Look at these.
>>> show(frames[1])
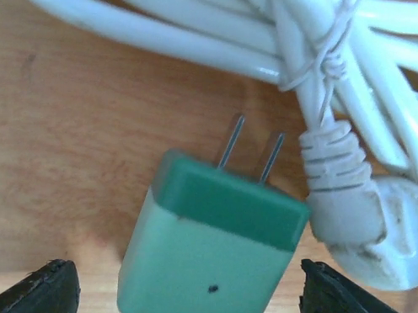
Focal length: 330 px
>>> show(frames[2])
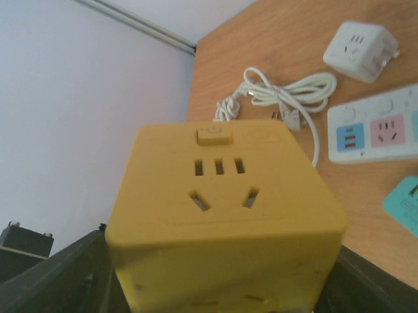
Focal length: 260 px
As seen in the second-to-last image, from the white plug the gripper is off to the left.
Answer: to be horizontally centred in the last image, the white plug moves left.
